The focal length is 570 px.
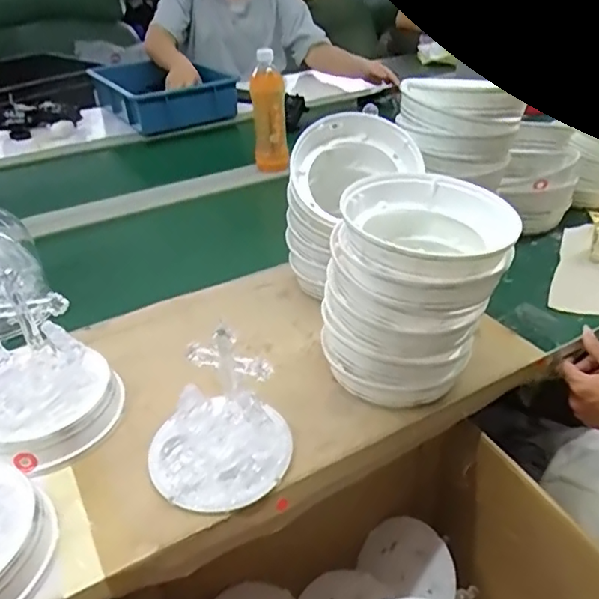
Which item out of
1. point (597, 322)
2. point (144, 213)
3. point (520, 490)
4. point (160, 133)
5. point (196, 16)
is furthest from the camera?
point (196, 16)

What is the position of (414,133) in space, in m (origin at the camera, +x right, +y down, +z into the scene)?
(0.142, -0.204, 0.703)

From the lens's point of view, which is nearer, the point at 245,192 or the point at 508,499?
the point at 508,499

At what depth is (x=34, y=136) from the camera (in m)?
1.264

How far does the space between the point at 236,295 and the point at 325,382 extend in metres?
0.183

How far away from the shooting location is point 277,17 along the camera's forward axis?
1.622m

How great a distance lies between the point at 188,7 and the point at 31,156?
2.129 feet

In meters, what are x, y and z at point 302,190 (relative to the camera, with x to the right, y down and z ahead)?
(0.004, -0.133, 0.695)

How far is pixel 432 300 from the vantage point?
1.581ft

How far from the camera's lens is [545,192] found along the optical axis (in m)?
0.823

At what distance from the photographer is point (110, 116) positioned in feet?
4.649

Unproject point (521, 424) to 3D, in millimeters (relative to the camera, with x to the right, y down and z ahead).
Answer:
(323, 181, 829)

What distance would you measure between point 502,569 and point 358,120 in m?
0.560

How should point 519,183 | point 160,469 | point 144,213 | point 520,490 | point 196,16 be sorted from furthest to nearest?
1. point 196,16
2. point 144,213
3. point 519,183
4. point 520,490
5. point 160,469

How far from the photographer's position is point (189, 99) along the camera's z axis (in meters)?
1.252

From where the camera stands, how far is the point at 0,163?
1169mm

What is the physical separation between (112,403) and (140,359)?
8.2 centimetres

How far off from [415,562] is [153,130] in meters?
1.022

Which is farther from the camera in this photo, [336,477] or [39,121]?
[39,121]

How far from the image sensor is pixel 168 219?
1.047m

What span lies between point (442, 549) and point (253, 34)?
4.712ft

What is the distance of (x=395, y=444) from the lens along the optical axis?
0.562m

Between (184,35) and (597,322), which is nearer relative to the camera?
(597,322)
